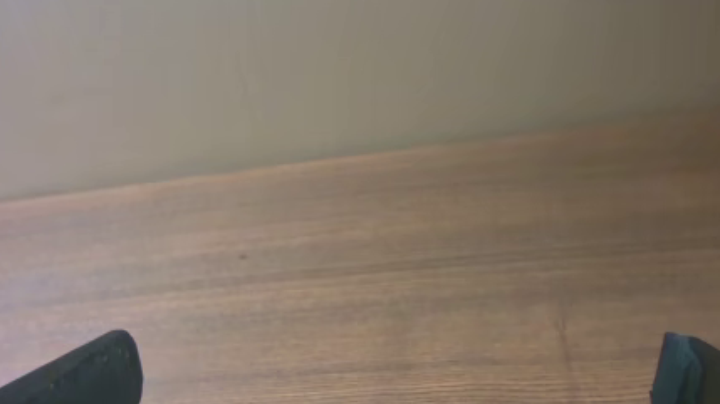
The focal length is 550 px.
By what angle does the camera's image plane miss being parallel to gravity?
approximately 29°
